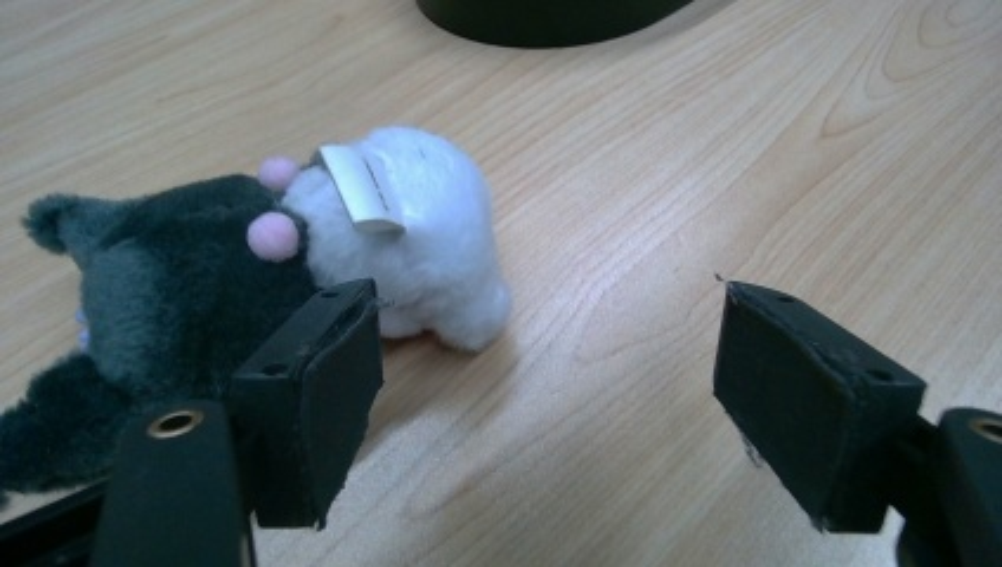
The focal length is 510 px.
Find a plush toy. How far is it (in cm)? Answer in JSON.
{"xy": [388, 194], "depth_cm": 10.6}
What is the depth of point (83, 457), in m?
0.10
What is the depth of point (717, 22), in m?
0.23
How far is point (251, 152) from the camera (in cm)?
20.7
